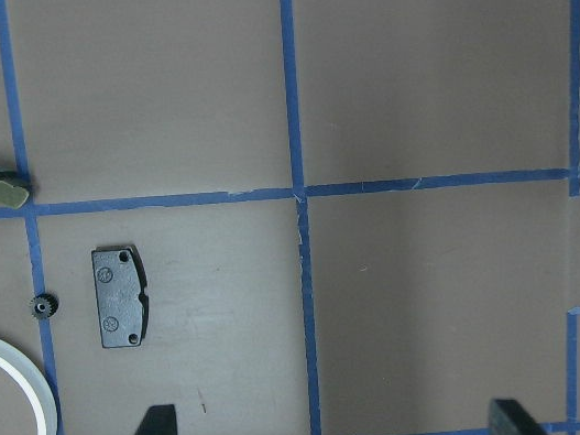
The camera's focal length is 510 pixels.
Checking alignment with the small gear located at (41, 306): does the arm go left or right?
left
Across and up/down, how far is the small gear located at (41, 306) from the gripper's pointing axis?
left 23.6 centimeters; down 4.5 centimeters
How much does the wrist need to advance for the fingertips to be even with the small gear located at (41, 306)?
29.1 centimeters
